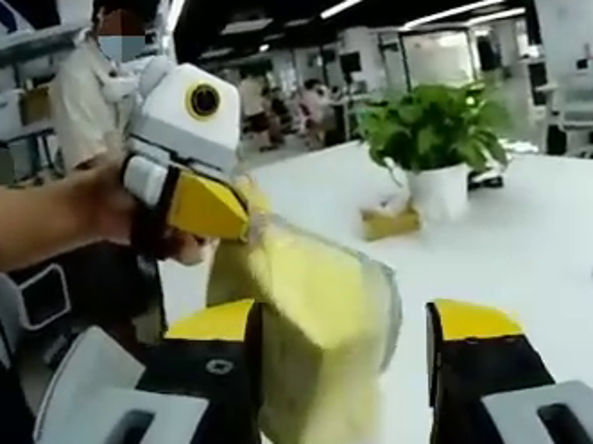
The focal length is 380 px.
### Less than 4 metres between the lens and the spot at pixel <360, 11>?
no

### Estimate how far from the lens the spot at pixel <174, 90> is.
about 0.238 metres

### What's the depth of the spot at pixel <339, 167> in this frame?
about 1.566 metres

